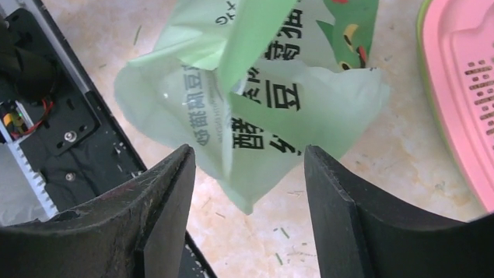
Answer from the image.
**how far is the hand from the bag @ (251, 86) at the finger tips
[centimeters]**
6.1 cm

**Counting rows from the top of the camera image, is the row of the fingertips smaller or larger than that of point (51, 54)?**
larger

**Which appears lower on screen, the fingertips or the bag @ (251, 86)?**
the fingertips

